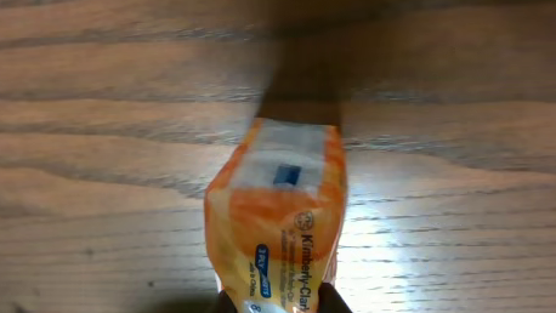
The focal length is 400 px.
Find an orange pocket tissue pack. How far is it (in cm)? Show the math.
Position in the image: (277, 189)
Endpoints: (209, 257), (334, 257)
Size in the image = 334 - 209 = 125 px
Real size ~ 2.7 cm
Depth = focal length * real size / size in the image = 400 * 2.7 / 125 = 8.6 cm
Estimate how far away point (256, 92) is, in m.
0.118
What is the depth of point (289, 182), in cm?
8.5
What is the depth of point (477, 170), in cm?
11.6
